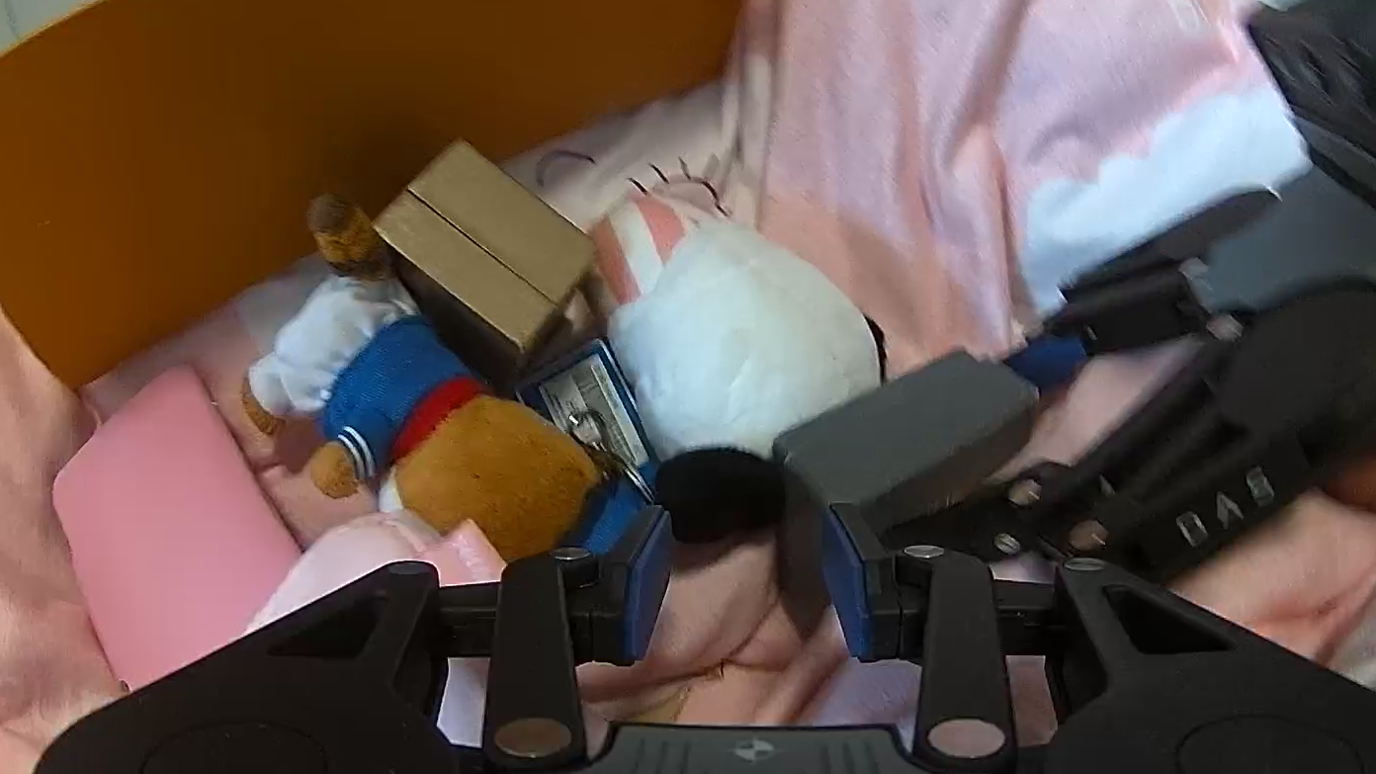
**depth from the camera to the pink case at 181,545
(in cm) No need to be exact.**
The estimated depth of the pink case at 181,545 from the camera is 15 centimeters.

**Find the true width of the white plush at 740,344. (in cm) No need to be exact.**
A gripper closing on the white plush at 740,344 needs an opening of about 7 centimeters.

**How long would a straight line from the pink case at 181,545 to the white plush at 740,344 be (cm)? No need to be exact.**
Measured point to point, the pink case at 181,545 and the white plush at 740,344 are 17 centimeters apart.

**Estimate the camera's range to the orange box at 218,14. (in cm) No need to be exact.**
From where the picture was taken, the orange box at 218,14 is about 13 centimeters away.

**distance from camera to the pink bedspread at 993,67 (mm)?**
The depth of the pink bedspread at 993,67 is 256 millimeters.

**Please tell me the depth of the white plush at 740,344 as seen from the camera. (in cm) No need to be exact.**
In camera coordinates, the white plush at 740,344 has a depth of 21 centimeters.

